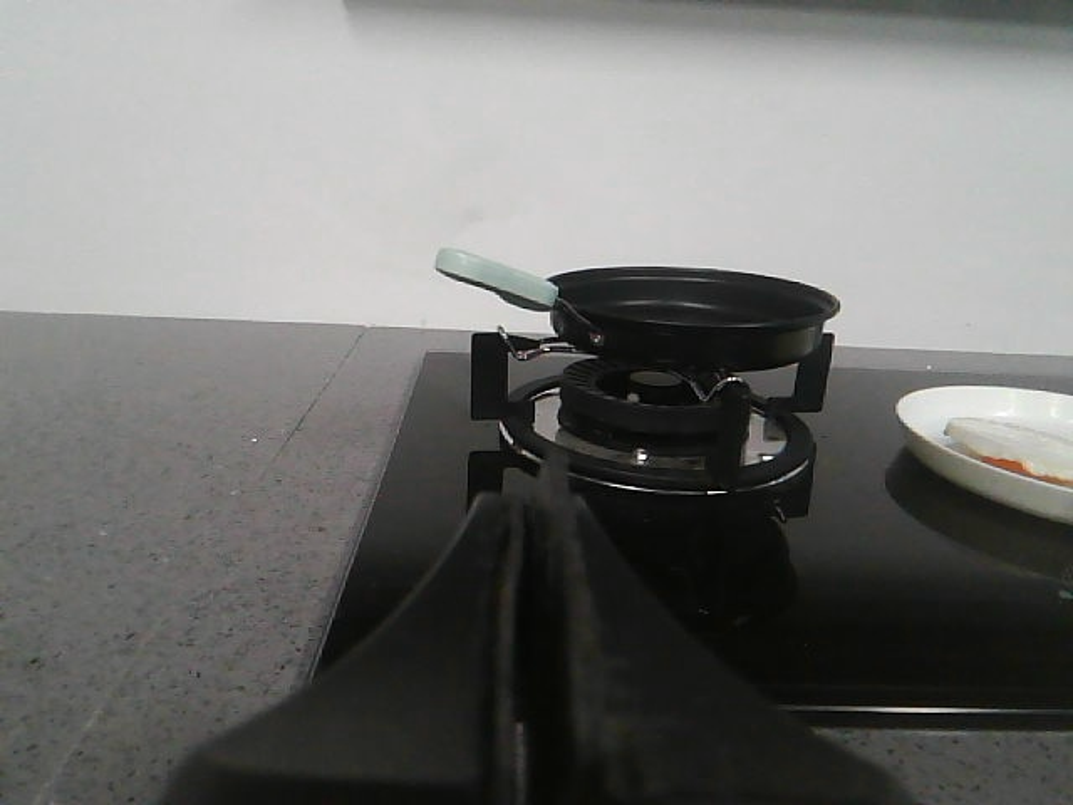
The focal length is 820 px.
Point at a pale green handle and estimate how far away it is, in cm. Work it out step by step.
Pixel: (523, 289)
Endpoints: (436, 257), (555, 301)
Size in the image = √((555 - 436)² + (301 - 257)²) = 127 px
Physical size ≈ 6.2 cm
Distance from the camera = focal length · physical size / size in the image = 820 · 6.2 / 127 = 40.0 cm
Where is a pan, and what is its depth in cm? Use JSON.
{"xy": [706, 306], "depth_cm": 52.0}
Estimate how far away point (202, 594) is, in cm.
31.0
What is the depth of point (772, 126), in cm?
69.6
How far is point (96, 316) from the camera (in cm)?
71.2
